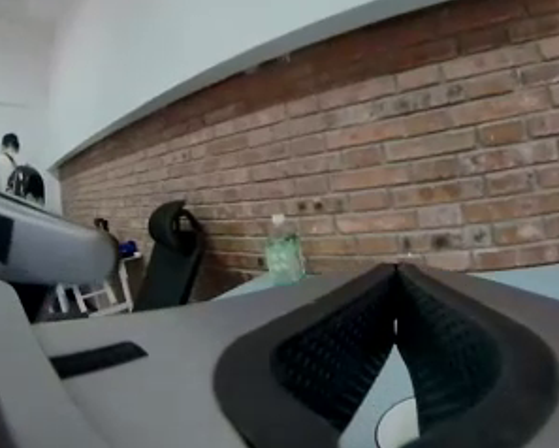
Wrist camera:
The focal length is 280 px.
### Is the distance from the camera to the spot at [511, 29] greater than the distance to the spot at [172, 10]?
No.

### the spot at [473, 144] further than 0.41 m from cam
Yes.

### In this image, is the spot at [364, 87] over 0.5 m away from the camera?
Yes.

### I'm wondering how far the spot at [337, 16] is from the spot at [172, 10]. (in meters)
Roughly 0.850 m.

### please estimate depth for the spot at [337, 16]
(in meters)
Roughly 0.555 m.

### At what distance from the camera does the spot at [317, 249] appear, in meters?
Roughly 0.910 m.

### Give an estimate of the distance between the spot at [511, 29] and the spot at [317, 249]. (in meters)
Roughly 0.822 m.

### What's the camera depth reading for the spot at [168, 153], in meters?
Roughly 1.402 m.

